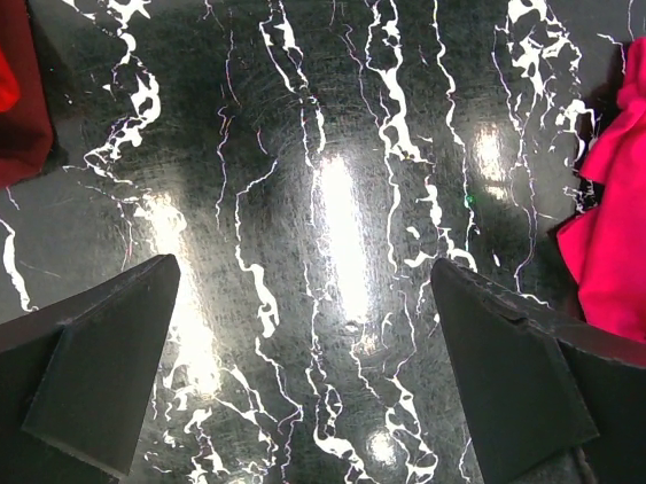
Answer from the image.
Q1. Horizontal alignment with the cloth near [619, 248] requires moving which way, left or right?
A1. right

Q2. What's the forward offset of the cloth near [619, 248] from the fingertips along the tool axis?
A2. 9.7 centimeters

